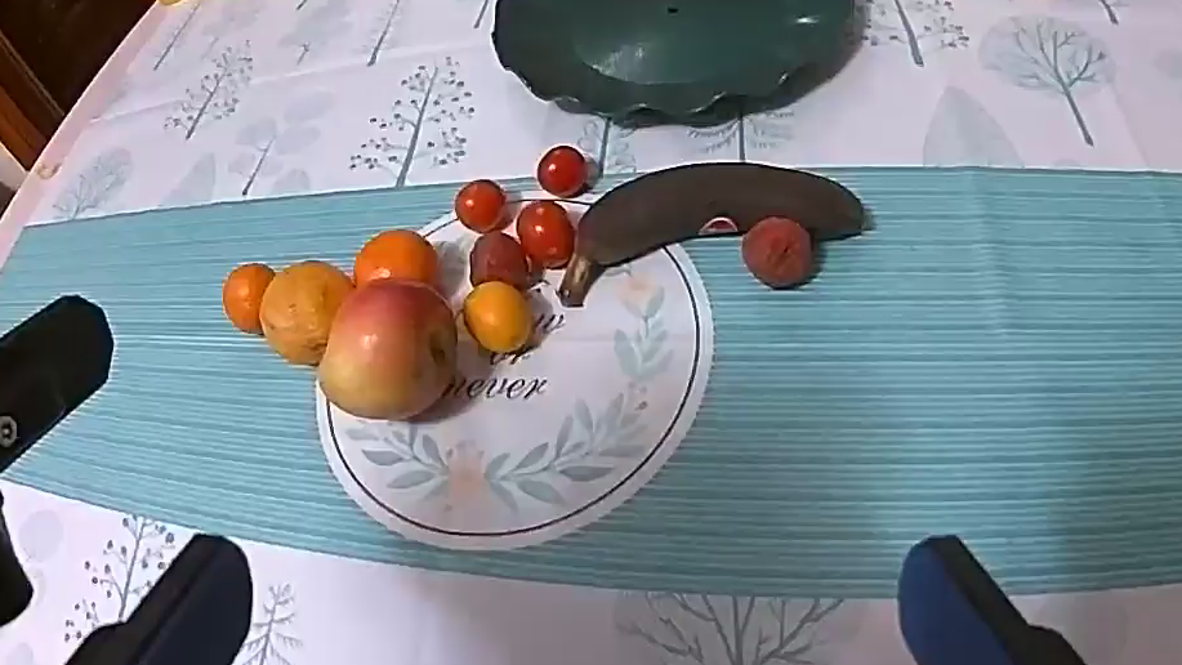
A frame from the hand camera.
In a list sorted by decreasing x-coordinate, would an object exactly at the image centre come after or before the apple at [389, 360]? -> before
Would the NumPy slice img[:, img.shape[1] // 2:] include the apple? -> no
